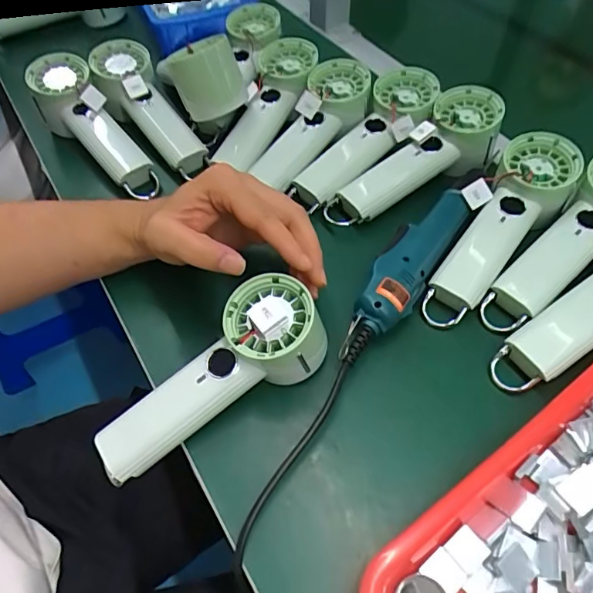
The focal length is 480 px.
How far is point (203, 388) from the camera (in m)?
0.313
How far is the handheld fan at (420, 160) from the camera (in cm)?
45.0
